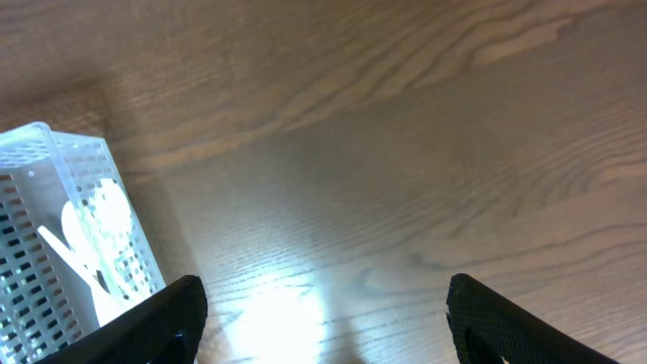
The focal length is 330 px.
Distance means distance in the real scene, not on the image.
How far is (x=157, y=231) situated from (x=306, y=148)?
19.5 centimetres

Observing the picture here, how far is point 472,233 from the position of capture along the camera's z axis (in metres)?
0.382

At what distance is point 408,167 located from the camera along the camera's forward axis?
14.63 inches

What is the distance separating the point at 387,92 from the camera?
36.1cm

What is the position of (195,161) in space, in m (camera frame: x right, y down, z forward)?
(-0.139, -0.021, 0.364)

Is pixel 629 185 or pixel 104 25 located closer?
pixel 104 25

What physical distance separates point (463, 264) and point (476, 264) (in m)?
0.016

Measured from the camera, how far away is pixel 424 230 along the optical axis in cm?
38.1

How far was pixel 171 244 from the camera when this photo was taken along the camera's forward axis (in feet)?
1.228

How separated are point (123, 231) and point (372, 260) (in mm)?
273

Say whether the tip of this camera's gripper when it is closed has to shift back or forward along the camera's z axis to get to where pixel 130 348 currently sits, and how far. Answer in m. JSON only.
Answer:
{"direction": "back", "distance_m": 0.034}

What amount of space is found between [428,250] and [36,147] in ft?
1.373

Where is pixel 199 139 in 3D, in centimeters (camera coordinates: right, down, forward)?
(-13.3, -4.6, 36.2)

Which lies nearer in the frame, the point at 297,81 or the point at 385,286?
the point at 297,81

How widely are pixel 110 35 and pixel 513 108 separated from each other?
0.447 meters

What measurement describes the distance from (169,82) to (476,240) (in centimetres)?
39.1

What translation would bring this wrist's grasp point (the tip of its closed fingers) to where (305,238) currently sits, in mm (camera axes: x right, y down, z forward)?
(-17, 31, 283)

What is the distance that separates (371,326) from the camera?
0.393m

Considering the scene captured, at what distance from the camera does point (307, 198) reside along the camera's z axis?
37.3 centimetres

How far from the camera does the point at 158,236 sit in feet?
1.223

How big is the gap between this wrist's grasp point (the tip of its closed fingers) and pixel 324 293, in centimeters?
30.8

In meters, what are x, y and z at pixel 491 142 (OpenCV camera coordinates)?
(0.195, -0.044, 0.371)

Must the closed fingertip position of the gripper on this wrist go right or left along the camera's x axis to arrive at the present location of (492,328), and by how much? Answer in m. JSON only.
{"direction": "right", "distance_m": 0.038}

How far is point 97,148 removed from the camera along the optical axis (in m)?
0.338
